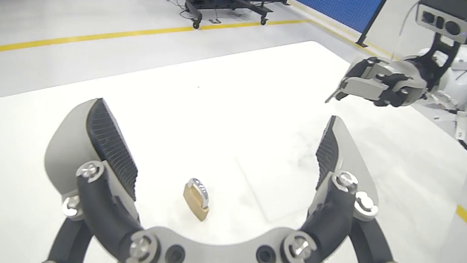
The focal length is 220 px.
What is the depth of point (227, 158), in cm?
36.1
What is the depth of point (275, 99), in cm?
50.3
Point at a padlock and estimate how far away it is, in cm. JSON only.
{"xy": [196, 200], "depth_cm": 27.1}
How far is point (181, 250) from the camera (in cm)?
6.2
